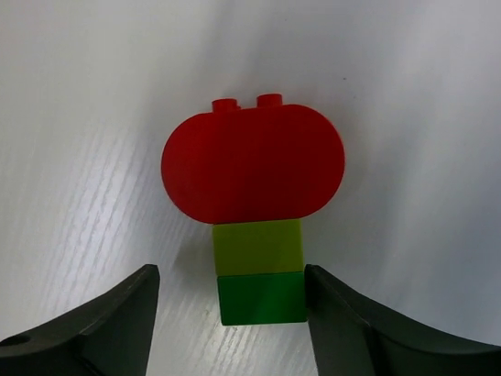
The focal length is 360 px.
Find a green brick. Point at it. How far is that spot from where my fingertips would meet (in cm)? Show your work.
Where the fingertips would meet: pixel (229, 277), depth ≈ 14.9 cm
Green brick: pixel (261, 247), depth ≈ 12.6 cm
Forward = object depth - fingertip depth = 12.6 - 14.9 = -2.3 cm
Right of the fingertips ≈ 1.1 cm
Down from the fingertips ≈ -1.4 cm
Distance = √(forward² + right² + down²) = √((-2.3)² + 1.1² + (-1.4)²) = 2.9 cm
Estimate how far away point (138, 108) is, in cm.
15.2
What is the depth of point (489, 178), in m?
0.142
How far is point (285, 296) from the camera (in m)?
0.128
